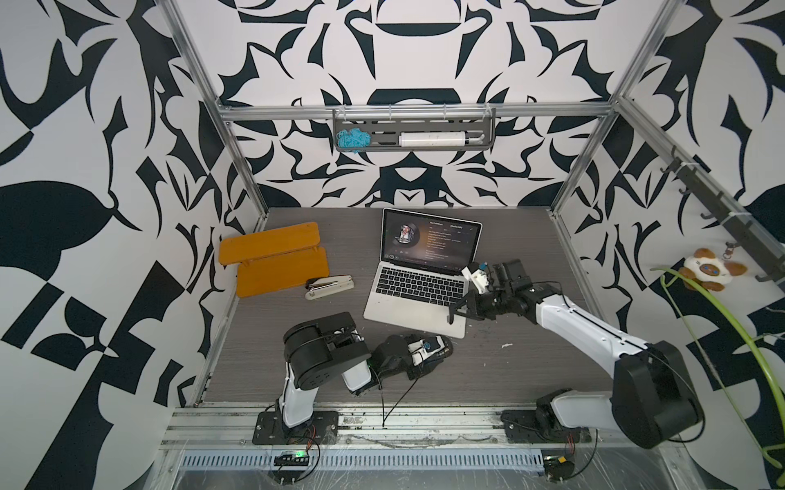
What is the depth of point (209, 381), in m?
0.83
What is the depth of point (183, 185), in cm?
82.2
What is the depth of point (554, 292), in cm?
61.9
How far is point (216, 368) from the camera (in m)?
0.85
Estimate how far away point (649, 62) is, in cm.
81.8
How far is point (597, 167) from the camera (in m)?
1.04
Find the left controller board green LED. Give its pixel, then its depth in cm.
(294, 458), 73.3 cm
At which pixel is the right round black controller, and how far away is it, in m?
(552, 465), 0.723 m
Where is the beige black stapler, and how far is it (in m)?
(317, 287), 0.977 m
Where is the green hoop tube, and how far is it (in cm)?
(771, 459), 53.2 cm
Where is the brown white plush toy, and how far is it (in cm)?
(713, 272), 61.0 cm
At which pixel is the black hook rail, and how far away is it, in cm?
(768, 252), 53.4 cm
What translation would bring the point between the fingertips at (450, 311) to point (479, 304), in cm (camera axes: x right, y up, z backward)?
5.8, 3.5, 7.6
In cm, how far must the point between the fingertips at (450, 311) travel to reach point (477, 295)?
10.4
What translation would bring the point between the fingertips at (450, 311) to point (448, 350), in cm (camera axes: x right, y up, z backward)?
0.0, -11.2, -2.4
